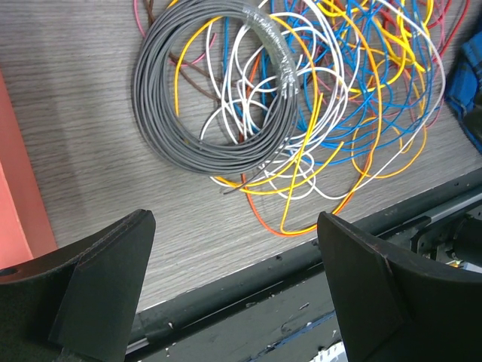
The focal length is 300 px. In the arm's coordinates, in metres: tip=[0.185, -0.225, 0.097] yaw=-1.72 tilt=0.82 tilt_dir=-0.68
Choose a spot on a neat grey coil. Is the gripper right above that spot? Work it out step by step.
Neat grey coil: pixel (215, 113)
Spot straight below the gripper: (182, 188)
Offset right in the image ~ 0.024 m
Offset up in the image ~ 0.054 m
Image right, in the arm's axes = (cos(yaw), sin(yaw)) = (cos(-1.72), sin(-1.72)) = (-0.149, -0.989)
Image up, in the arm's axes = (-sin(yaw), cos(yaw)) = (0.989, -0.149)
Move = offset right * image right + offset up * image up = 0.024 * (-0.149, -0.989) + 0.054 * (0.989, -0.149) = (0.050, -0.032) m
New position = tip + move = (0.185, -0.225) + (0.050, -0.032) = (0.235, -0.257) m
Length of the move = sqrt(0.050**2 + (-0.032)**2) = 0.059 m
Lined up (within 0.02 m)? 0.059 >= 0.02, so no
